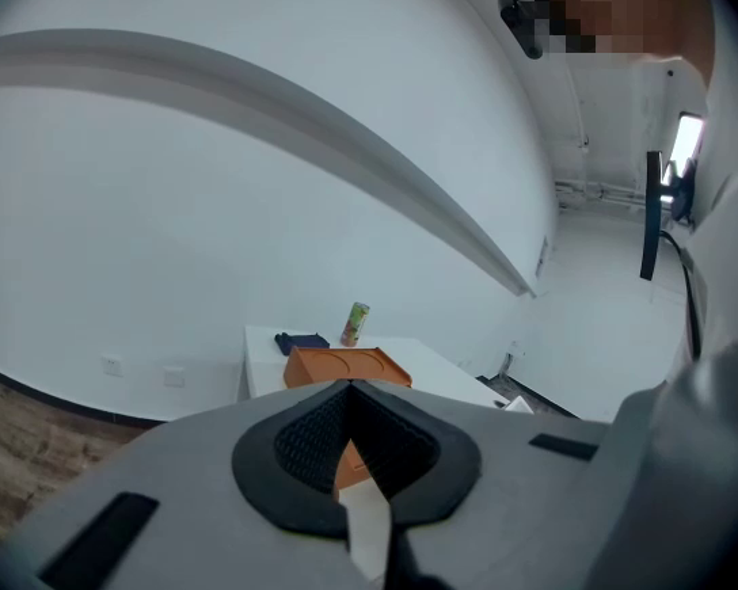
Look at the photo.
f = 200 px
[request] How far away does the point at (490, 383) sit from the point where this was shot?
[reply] around 284.3 centimetres
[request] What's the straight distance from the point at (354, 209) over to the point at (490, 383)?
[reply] around 328.3 centimetres
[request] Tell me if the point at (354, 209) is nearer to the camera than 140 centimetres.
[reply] yes
